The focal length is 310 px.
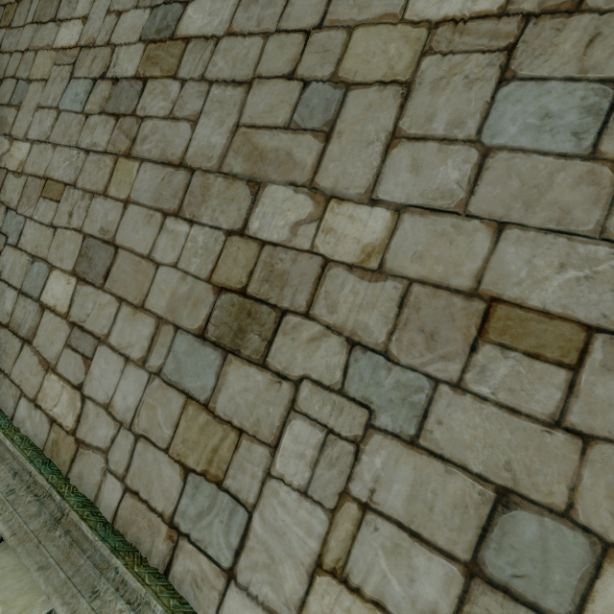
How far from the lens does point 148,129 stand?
2494 millimetres

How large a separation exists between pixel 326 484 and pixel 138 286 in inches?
72.4

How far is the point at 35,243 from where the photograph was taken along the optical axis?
2.89 metres

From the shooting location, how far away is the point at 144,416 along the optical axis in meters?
2.03

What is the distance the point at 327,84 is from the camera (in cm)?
188

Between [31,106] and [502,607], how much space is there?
17.9 feet

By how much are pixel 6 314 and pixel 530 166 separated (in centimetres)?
419

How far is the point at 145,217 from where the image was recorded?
7.67 feet

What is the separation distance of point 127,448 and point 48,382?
1042 millimetres

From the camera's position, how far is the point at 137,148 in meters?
2.50

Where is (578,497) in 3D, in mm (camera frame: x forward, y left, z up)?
(1155, -1020, -717)

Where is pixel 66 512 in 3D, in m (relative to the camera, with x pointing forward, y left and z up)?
(2.02, 1.58, -1.36)

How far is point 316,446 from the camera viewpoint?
5.16 feet

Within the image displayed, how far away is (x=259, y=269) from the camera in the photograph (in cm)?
186

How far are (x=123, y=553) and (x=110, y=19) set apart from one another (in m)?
4.48

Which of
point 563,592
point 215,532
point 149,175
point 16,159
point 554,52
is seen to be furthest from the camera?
point 16,159

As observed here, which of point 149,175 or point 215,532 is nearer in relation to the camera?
point 215,532

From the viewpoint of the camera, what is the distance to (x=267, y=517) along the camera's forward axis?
161cm

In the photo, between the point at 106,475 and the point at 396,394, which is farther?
the point at 106,475

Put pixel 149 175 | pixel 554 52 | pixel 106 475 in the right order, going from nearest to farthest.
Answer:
1. pixel 554 52
2. pixel 106 475
3. pixel 149 175

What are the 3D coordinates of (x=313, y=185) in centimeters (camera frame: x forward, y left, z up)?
(181, -4, 72)

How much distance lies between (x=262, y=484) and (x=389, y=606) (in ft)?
2.51

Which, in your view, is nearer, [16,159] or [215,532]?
[215,532]
